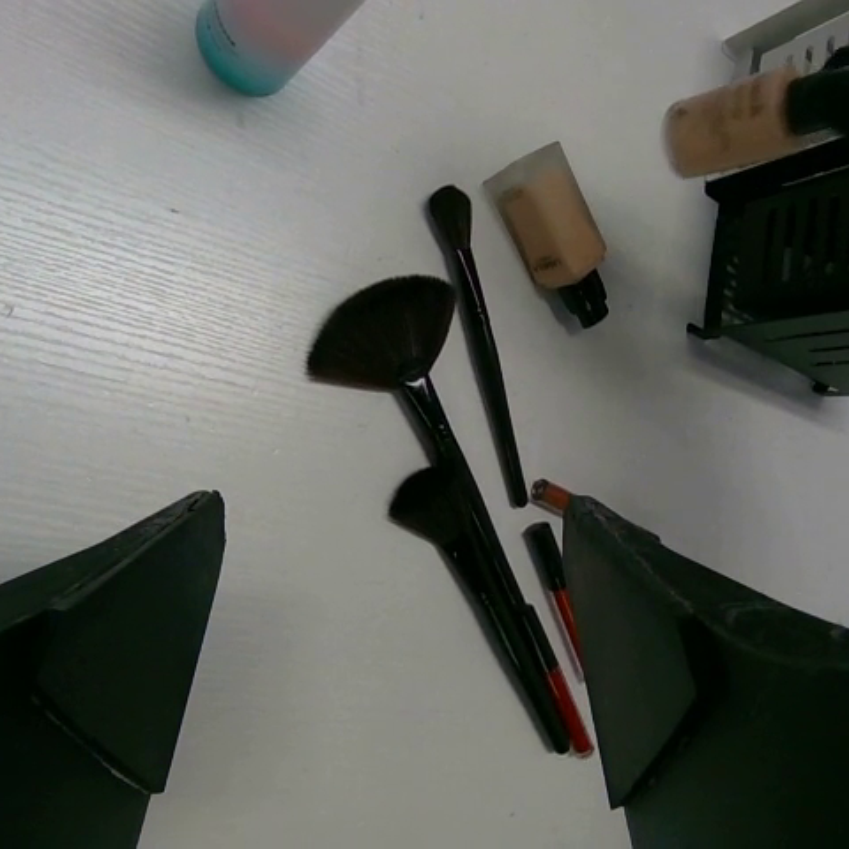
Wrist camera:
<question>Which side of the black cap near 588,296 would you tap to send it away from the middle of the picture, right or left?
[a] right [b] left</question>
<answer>b</answer>
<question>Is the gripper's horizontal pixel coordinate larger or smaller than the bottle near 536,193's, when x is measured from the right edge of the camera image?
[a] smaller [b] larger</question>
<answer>b</answer>
